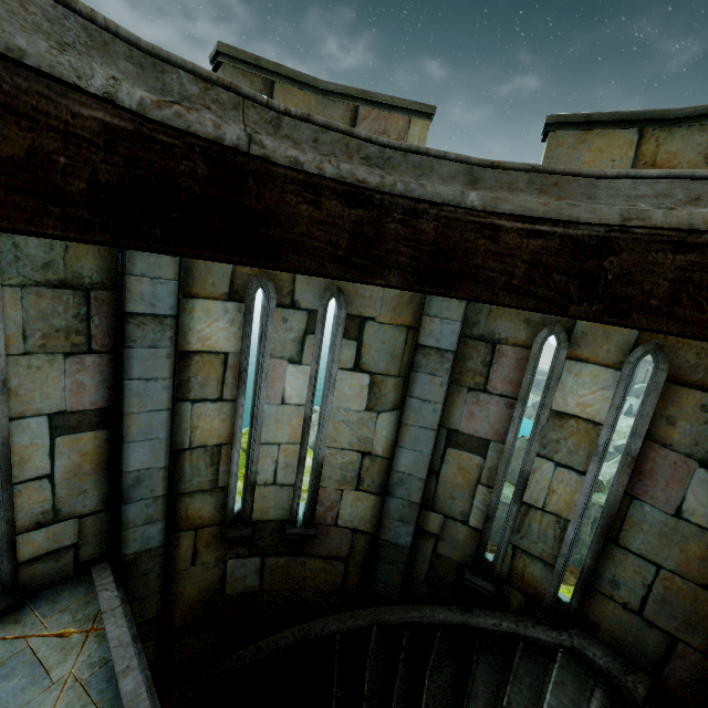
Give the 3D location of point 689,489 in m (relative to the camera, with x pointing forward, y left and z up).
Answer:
(3.51, -3.33, -1.35)

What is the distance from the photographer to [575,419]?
4.12 metres

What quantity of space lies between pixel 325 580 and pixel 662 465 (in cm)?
475

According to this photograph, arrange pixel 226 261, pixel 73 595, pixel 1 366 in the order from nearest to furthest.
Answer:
1. pixel 226 261
2. pixel 1 366
3. pixel 73 595

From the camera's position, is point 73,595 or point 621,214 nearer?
point 621,214

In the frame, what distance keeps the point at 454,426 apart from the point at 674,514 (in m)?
2.33

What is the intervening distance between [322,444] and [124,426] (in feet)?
7.88

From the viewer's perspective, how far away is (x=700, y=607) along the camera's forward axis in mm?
3502

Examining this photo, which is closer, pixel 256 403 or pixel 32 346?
pixel 32 346

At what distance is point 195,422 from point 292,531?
86.2 inches

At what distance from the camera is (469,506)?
4859mm

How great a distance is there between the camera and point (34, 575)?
149 inches

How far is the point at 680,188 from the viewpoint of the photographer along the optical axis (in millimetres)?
1470

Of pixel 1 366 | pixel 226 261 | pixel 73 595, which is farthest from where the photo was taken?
pixel 73 595

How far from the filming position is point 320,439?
16.5 feet

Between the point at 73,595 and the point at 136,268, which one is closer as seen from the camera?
the point at 136,268

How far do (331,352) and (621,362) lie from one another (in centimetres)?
332

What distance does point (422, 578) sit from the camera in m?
5.27

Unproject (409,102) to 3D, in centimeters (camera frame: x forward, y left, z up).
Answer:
(401, -63, 285)

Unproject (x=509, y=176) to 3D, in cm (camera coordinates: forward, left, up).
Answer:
(169, -74, 85)

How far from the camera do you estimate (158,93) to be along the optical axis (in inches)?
46.9

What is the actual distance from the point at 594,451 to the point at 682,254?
3.26 m

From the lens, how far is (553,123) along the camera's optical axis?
3846mm
